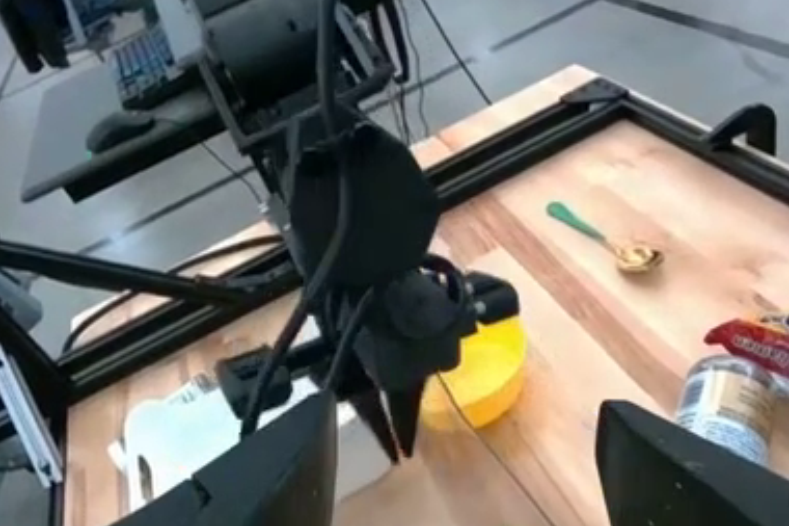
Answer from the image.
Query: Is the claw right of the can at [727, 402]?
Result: No.
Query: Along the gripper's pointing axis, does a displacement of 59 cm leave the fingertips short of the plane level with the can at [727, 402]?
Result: No.
